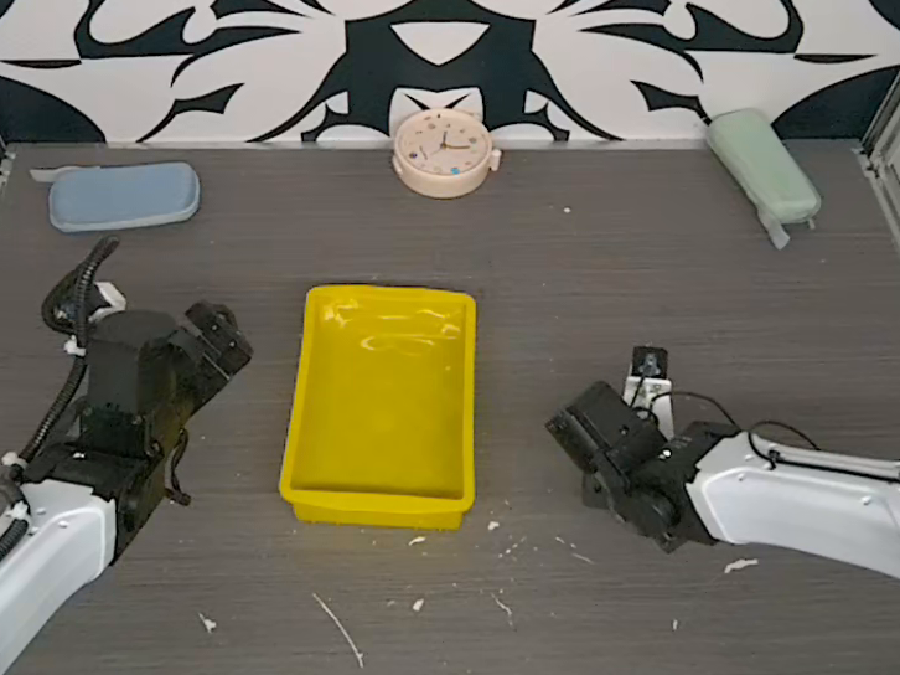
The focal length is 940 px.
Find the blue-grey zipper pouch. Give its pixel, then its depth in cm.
(79, 197), 115.2 cm
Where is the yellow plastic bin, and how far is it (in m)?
(378, 418), 0.978 m
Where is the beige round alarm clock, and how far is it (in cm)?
(441, 154), 119.9 cm
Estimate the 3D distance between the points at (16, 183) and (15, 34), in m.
0.19
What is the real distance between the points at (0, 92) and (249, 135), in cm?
32.1
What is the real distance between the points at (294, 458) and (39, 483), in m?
0.31
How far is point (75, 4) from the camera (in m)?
1.12
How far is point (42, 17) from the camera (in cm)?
112.4
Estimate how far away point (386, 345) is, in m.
1.05
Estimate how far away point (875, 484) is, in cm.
53.7
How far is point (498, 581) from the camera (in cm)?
87.9
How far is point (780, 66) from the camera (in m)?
1.19
